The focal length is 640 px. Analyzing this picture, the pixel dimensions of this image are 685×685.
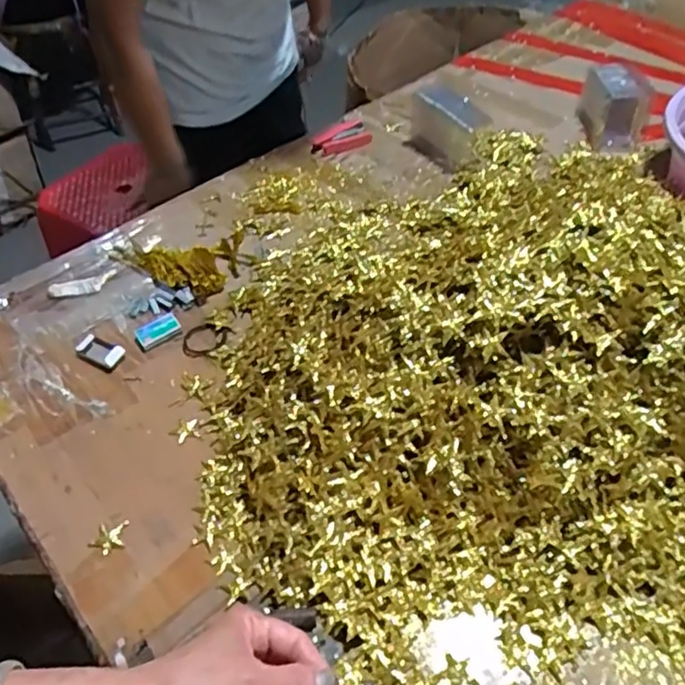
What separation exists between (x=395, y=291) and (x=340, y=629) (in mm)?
312

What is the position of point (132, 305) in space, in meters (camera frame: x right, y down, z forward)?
(-0.278, -0.049, 0.849)

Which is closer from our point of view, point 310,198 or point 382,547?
point 382,547

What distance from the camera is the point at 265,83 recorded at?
3.788 ft

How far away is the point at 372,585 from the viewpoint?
1.917ft

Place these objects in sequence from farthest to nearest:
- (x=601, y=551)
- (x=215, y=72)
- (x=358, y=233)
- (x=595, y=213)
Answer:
1. (x=215, y=72)
2. (x=358, y=233)
3. (x=595, y=213)
4. (x=601, y=551)

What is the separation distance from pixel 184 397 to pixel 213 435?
0.070 m

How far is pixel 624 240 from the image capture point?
2.081 feet

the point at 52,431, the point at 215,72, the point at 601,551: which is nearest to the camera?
the point at 601,551

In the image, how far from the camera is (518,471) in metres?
0.601

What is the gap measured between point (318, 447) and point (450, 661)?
8.62 inches

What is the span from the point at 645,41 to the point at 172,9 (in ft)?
3.244

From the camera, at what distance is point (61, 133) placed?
2.536 meters

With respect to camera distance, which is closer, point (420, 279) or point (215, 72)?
point (420, 279)

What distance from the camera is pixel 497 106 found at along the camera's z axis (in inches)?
44.98

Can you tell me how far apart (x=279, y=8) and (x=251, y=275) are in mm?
471

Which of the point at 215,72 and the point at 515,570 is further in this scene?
the point at 215,72

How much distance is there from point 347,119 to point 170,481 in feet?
2.198

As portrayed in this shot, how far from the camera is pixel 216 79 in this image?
3.444 feet

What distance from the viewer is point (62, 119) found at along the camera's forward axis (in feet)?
8.181

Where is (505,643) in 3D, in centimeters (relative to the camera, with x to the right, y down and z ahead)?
(14.3, 26.4, 56.4)

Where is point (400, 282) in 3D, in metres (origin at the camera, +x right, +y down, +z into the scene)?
(0.057, -0.059, 0.633)

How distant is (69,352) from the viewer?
79.8 cm
